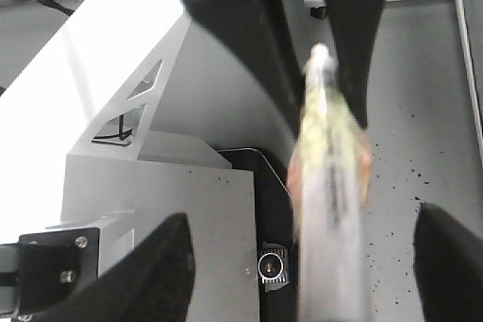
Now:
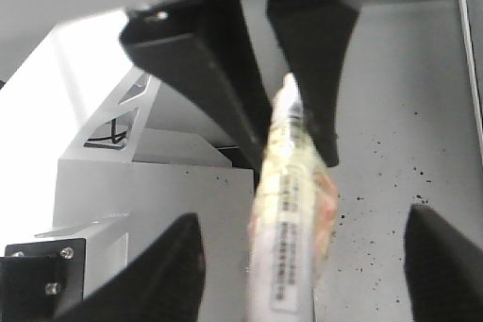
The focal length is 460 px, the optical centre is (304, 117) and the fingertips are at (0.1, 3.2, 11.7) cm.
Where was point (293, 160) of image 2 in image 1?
[332, 115]
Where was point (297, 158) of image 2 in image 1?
[335, 113]
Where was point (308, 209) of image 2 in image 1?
[350, 157]
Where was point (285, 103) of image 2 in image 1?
[318, 67]
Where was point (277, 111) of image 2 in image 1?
[312, 75]
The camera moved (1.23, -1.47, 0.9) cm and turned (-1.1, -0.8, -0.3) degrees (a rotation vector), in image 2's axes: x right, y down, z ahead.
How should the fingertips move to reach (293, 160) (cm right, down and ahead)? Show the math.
Match in image 1: (332, 115)
Lens distortion: small
With the camera's turn undone = (332, 115) rotated by (1.1, 0.8, 0.3) degrees = (338, 106)
Disparity in y = 106 - 160 = -54 px
Pixels from centre = 106 - 117 = -11 px
Depth = (focal length * move down - pixels from centre * move ahead) / disparity = (460 * (-1.47) - (-11) * 0.9) / (-54) = (-676.2 - (-9.9)) / (-54) = -666.3 / (-54) = 12.3 cm
Right of the camera = (x - centre x) * depth / focal length = (293 - 304) * 12.3 / 460 = -0.3 cm
Down from the camera = (y - centre y) * depth / focal length = (160 - 117) * 12.3 / 460 = 1.1 cm
From the fingertips = (right, down, depth) - fingertips = (-0.3, 1.1, 12.3) - (0.1, 3.2, 11.7) = (-0.4, -2.1, 0.6) cm
Between the fingers? maybe
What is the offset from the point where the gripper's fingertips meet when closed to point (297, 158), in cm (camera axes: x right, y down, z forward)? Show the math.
Match in image 1: (335, 113)
Lens distortion: small
With the camera's turn undone = (335, 113) rotated by (1.1, 0.8, 0.3) degrees = (342, 104)
Disparity in y = 104 - 158 = -54 px
Pixels from centre = 104 - 117 = -13 px
Depth = (focal length * move down - pixels from centre * move ahead) / disparity = (460 * (-1.47) - (-13) * 0.9) / (-54) = (-676.2 - (-11.7)) / (-54) = -664.5 / (-54) = 12.3 cm
Right of the camera = (x - centre x) * depth / focal length = (297 - 304) * 12.3 / 460 = -0.2 cm
Down from the camera = (y - centre y) * depth / focal length = (158 - 117) * 12.3 / 460 = 1.1 cm
From the fingertips = (right, down, depth) - fingertips = (-0.2, 1.1, 12.3) - (0.1, 3.2, 11.7) = (-0.3, -2.1, 0.6) cm
Between the fingers? maybe
